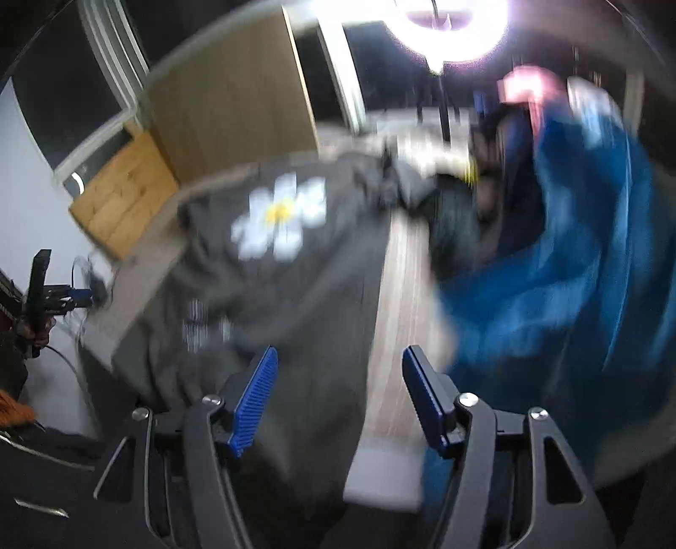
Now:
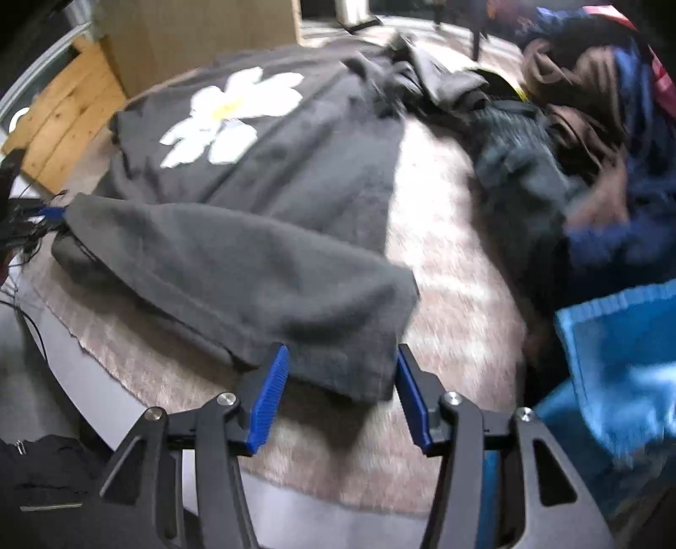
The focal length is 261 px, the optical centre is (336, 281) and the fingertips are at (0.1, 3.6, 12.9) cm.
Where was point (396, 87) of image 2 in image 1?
[385, 193]
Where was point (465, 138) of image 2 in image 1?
[427, 228]
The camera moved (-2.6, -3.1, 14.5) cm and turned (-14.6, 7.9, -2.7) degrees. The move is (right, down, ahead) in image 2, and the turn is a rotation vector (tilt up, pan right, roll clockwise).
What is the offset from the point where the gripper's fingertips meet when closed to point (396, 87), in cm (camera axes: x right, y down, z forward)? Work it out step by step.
Match in image 1: (385, 193)
Lens distortion: too large to triangulate
Estimated depth ≈ 17.5 cm
Right of the camera ≈ 5.2 cm
Down from the camera ≈ -16.9 cm
Offset = (right, down, depth) - fingertips = (5.2, -16.9, 17.5) - (0.1, 3.6, 12.9) = (5.1, -20.5, 4.6) cm
Between the fingers? no
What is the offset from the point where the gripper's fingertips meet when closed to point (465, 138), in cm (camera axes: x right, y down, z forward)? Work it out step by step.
Match in image 1: (427, 228)
Lens distortion: too large to triangulate
Estimated depth ≈ 18.0 cm
Right of the camera ≈ 11.1 cm
Down from the camera ≈ -12.3 cm
Offset = (right, down, depth) - fingertips = (11.1, -12.3, 18.0) - (0.1, 3.6, 12.9) = (11.0, -15.9, 5.1) cm
Between the fingers? no
